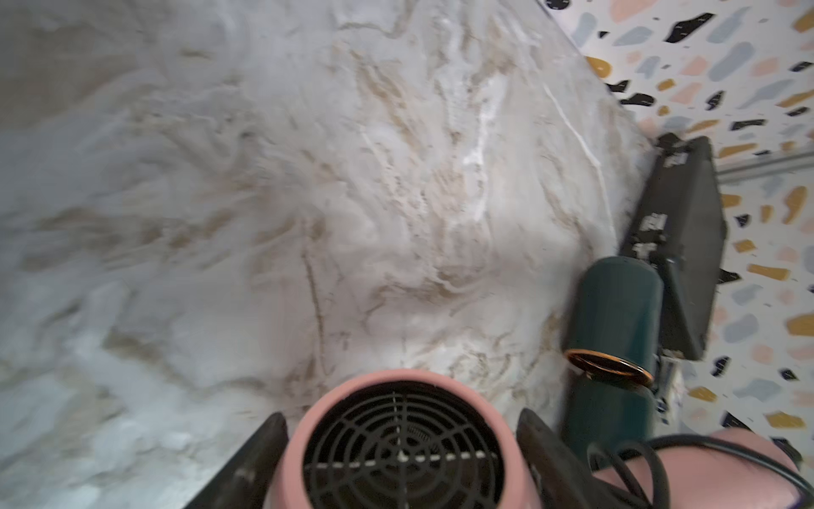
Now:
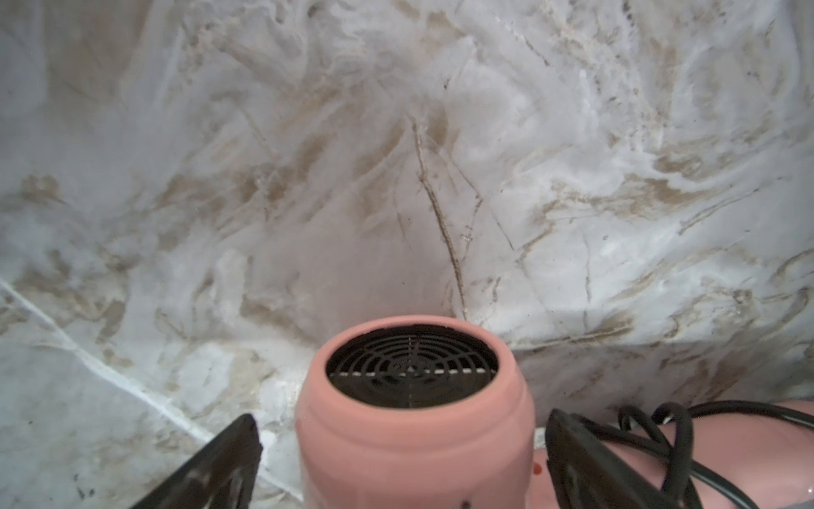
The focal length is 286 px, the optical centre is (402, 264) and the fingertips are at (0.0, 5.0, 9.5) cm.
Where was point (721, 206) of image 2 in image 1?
[468, 303]
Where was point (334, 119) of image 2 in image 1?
[245, 202]
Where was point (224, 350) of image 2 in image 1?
[65, 385]
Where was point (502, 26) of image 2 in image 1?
[362, 182]
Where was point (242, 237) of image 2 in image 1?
[131, 272]
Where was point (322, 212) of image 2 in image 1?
[219, 264]
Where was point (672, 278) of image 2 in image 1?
[448, 342]
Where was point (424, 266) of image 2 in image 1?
[296, 318]
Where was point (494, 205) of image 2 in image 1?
[350, 282]
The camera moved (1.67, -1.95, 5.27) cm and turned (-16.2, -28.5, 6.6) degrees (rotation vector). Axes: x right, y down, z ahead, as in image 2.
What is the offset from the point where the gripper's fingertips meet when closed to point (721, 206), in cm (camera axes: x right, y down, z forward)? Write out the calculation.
In image 1: (468, 303)
Lens distortion: small
With the camera's turn undone = (468, 303) rotated by (16.2, 28.5, -6.6) degrees = (657, 199)
Shift in x = 657 - 721 = -64 px
Pixels from centre = 657 - 402 = 255 px
Depth = (focal length * move right - pixels from centre * move ahead) / shift = (286 * 1.67 - 255 * 5.27) / (-64) = (477.62 - 1343.85) / (-64) = -866.23 / (-64) = 13.5 cm
Right of the camera = (x - centre x) * depth / focal length = (721 - 402) * 13.5 / 286 = 15.1 cm
Down from the camera = (y - centre y) * depth / focal length = (206 - 264) * 13.5 / 286 = -2.7 cm
From the fingertips = (right, down, depth) - fingertips = (15.1, -2.7, 13.5) - (0.0, 5.0, 9.5) = (15.1, -7.7, 4.0) cm
Between the fingers? no
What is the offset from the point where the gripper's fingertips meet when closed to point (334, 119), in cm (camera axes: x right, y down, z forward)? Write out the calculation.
In image 1: (245, 202)
Lens distortion: small
With the camera's turn undone = (245, 202) rotated by (16.2, 28.5, -6.6) degrees = (385, 134)
Shift in x = 385 - 334 = 51 px
Pixels from centre = 385 - 402 = -17 px
Depth = (focal length * move right - pixels from centre * move ahead) / shift = (286 * 1.67 - (-17) * 5.27) / 51 = (477.62 - (-89.59)) / 51 = 567.21 / 51 = 11.1 cm
Right of the camera ≈ -2.6 cm
Down from the camera ≈ -5.3 cm
From the fingertips = (right, down, depth) - fingertips = (-2.6, -5.3, 11.1) - (0.0, 5.0, 9.5) = (-2.6, -10.3, 1.6) cm
Between the fingers? no
